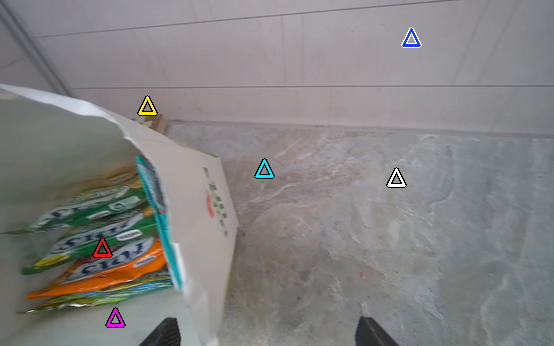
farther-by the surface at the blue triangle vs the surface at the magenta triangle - 22.6 centimeters
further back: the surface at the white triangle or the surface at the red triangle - the surface at the white triangle
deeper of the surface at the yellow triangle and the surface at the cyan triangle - the surface at the yellow triangle
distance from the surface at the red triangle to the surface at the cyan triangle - 28.9 centimeters
